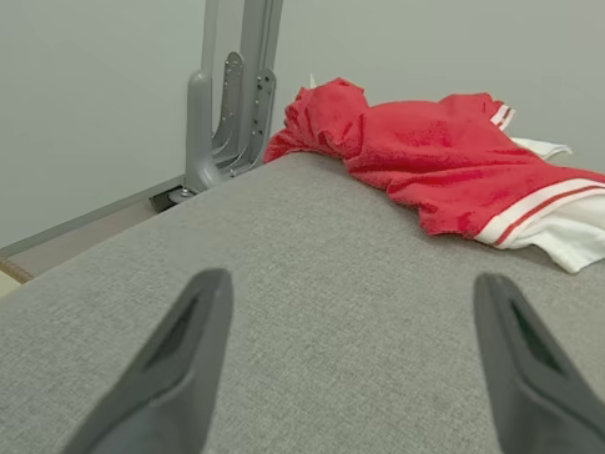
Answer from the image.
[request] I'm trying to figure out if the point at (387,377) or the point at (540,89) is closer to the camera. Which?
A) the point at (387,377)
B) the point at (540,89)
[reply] A
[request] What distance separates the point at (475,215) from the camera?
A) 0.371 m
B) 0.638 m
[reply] A
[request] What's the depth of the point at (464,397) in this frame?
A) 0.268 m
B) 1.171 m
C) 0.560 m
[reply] A
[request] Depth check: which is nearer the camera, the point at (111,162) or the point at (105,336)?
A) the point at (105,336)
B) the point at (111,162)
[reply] A
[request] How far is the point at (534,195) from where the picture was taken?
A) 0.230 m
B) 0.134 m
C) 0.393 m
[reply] C
